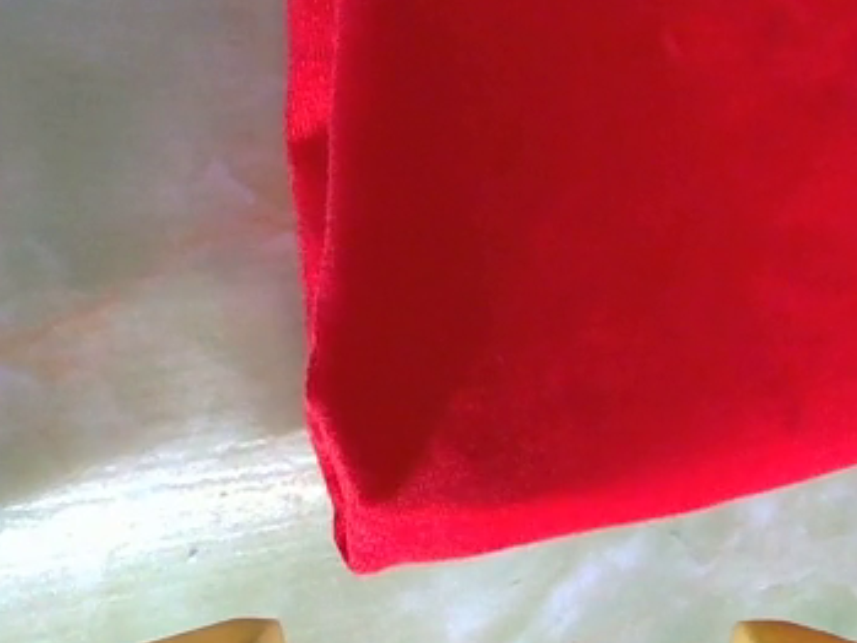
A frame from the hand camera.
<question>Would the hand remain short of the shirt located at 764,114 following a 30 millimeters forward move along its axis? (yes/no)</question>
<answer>yes</answer>
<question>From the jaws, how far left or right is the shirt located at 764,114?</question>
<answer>0.035 meters right, more or less.</answer>
